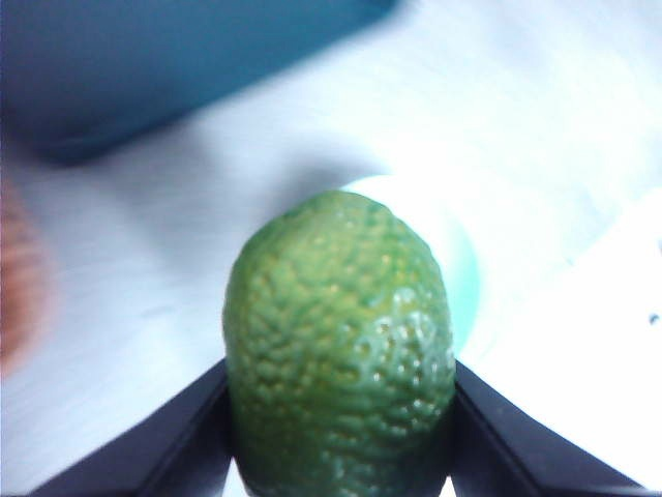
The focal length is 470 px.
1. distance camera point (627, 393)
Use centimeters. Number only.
39.8
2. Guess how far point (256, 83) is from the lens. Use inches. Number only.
11.1
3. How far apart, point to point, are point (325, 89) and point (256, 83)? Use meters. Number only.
0.046
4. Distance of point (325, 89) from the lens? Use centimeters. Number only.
30.4
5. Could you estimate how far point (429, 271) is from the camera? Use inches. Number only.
4.0
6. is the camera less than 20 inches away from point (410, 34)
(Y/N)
Y.
